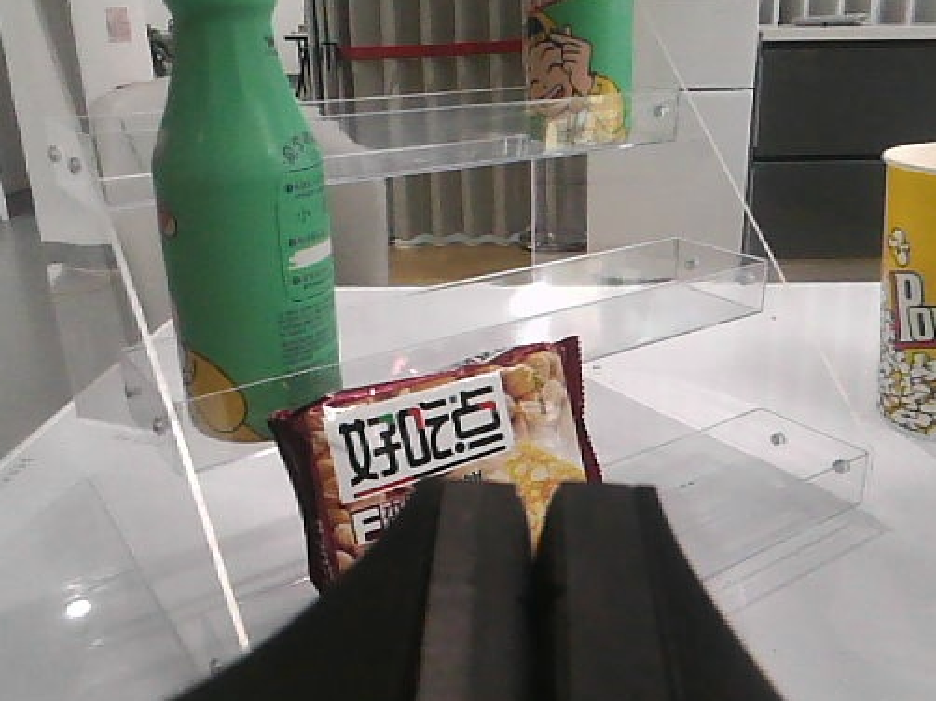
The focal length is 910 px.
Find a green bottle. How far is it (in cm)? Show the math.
Position in the image: (235, 161)
Endpoints: (155, 193), (323, 173)
Size in pixels = √((323 - 155)² + (193 - 173)²) = 169 px
Real size ≈ 6.4 cm
Distance = focal length × real size / size in pixels = 910 × 6.4 / 169 = 34.5 cm
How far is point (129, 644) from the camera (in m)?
0.416
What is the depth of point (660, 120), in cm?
56.6
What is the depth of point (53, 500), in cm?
54.1
